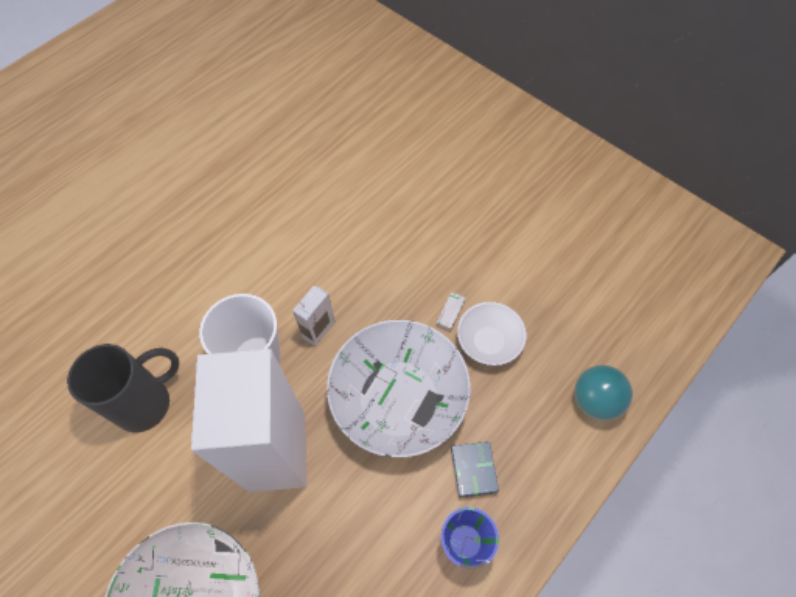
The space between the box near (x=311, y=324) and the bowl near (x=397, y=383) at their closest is 5 cm.
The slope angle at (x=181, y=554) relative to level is 33°.
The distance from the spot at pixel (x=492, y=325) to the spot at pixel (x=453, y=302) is 6 cm.
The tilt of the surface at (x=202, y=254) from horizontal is 0°.
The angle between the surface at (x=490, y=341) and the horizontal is 0°.
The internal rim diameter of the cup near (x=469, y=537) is 5 cm.
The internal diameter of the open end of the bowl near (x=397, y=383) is 16 cm.
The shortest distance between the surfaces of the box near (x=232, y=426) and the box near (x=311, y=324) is 9 cm.
